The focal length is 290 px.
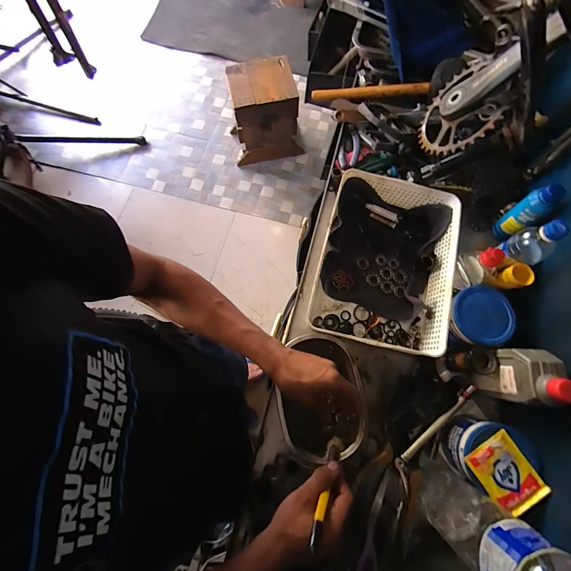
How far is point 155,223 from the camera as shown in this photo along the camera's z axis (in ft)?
5.20

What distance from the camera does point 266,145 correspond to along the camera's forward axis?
5.142 ft

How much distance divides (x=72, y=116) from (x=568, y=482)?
245.1cm

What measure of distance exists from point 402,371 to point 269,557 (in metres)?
0.36

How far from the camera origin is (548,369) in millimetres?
411

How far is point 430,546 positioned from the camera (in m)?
0.49

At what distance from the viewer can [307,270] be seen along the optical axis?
2.030 feet

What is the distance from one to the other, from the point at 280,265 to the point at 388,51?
3.352 feet

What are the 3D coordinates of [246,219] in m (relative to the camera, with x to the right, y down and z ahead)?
(-0.215, -0.364, 1.581)

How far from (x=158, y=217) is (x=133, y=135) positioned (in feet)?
1.67

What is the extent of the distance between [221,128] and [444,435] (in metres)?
1.80

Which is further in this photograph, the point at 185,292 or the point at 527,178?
the point at 527,178

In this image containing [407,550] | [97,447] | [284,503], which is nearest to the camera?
[97,447]

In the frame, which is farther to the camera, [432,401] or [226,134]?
[226,134]

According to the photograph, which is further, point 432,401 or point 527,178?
point 527,178

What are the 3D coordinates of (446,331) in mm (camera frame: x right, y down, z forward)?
(283, 80, 510)

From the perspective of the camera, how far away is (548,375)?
406 millimetres

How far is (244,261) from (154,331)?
3.586ft

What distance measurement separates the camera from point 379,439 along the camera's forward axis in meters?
0.54

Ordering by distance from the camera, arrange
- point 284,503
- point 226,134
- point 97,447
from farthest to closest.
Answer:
point 226,134 → point 284,503 → point 97,447

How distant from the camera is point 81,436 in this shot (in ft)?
0.73

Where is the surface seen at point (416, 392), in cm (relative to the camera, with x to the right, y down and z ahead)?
(23.6, 19.1, 52.4)

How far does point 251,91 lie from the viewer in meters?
1.28
